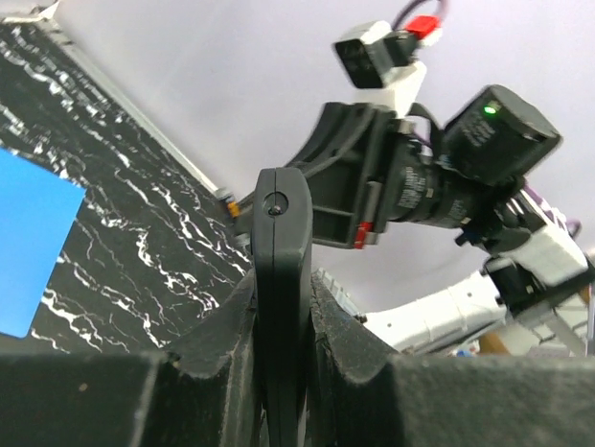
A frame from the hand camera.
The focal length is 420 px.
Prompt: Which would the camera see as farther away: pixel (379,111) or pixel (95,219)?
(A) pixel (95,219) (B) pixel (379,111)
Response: (A)

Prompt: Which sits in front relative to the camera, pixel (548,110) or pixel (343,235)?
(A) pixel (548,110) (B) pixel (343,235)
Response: (B)

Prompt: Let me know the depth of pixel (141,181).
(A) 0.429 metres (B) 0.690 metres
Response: (B)

